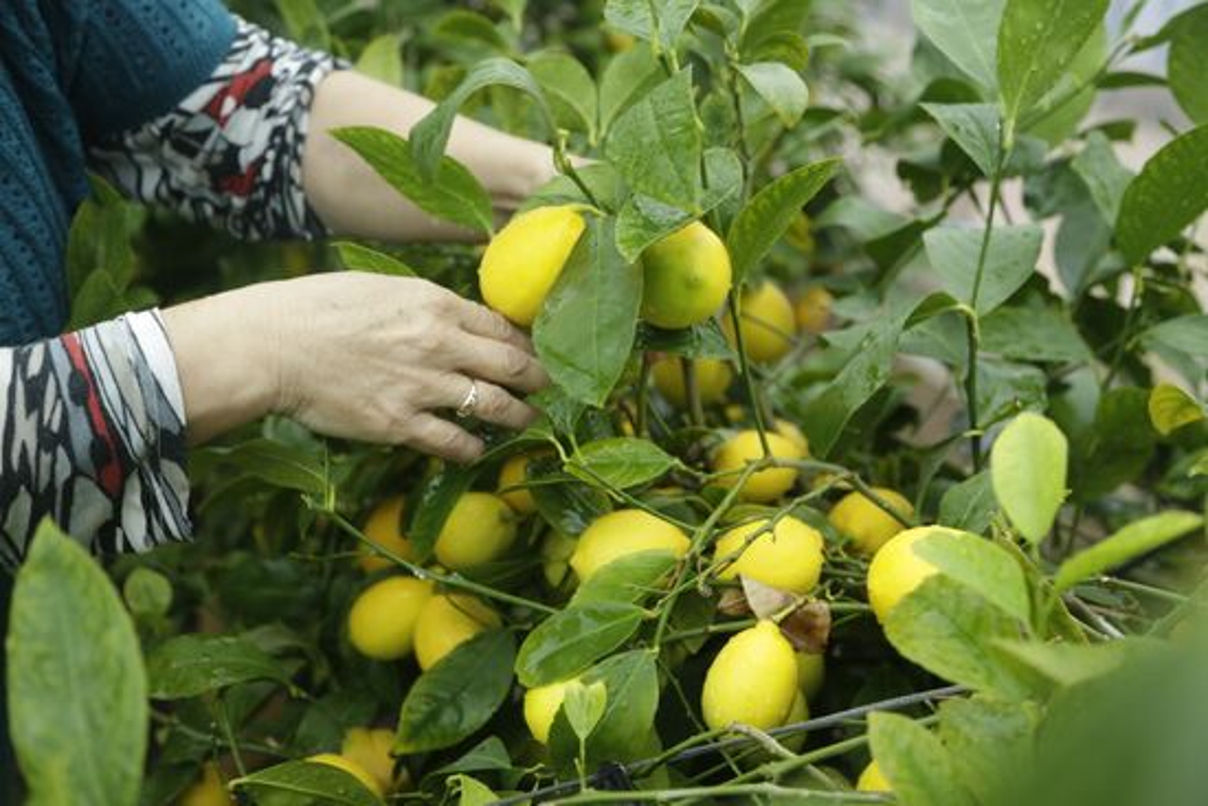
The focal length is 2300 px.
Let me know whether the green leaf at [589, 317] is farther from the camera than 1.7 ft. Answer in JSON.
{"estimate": true}
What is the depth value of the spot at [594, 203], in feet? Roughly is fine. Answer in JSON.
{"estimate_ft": 4}
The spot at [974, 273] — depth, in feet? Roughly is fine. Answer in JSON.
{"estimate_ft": 4}
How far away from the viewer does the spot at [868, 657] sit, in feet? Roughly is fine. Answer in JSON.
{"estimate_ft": 4}
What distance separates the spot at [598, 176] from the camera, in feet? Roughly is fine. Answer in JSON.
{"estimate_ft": 4}
